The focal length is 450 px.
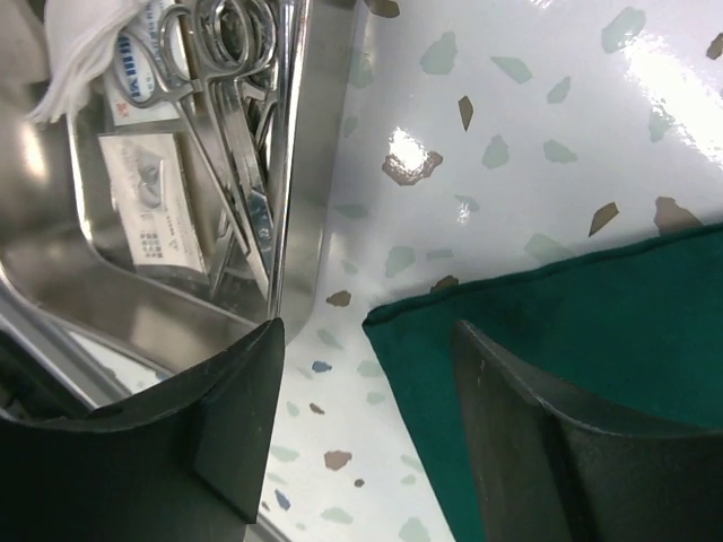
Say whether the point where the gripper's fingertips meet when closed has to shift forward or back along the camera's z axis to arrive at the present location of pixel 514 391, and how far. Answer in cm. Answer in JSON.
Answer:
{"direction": "back", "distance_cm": 6.2}

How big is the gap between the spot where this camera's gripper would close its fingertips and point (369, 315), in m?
0.037

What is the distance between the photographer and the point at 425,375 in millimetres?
191

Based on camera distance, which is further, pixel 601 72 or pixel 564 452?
pixel 601 72

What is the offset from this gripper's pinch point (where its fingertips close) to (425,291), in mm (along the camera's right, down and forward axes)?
(24, -12, 31)

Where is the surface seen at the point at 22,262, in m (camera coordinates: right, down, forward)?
(-0.168, -0.008, 0.211)

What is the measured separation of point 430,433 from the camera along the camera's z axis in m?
0.203

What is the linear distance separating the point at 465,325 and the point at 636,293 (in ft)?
0.196

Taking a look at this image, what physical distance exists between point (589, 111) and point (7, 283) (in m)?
0.257

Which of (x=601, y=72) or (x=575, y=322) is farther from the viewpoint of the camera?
(x=575, y=322)

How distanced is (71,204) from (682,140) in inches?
10.66

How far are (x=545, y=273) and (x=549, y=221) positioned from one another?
0.059 feet

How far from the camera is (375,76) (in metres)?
0.155

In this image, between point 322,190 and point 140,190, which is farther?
point 140,190

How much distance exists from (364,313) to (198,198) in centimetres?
9.3

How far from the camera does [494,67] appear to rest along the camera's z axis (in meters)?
0.140

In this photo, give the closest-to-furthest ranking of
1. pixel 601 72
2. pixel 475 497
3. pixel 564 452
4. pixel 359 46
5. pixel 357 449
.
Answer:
pixel 564 452
pixel 601 72
pixel 359 46
pixel 475 497
pixel 357 449

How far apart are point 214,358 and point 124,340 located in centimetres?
11.6

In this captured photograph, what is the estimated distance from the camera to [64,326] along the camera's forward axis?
0.205 m

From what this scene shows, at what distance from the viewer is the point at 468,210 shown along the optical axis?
16.1 cm

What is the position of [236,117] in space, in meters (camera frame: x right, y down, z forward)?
(-0.052, -0.063, 0.173)

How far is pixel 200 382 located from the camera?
9.2cm

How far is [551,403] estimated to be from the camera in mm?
80

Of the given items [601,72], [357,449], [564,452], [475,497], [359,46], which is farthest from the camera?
[357,449]

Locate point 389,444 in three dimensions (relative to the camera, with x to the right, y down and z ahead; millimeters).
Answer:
(9, 83, 221)

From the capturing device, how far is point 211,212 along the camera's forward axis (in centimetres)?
20.3

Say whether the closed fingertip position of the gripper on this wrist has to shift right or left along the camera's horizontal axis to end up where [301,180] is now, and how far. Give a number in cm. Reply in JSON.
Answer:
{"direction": "left", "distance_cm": 2.2}
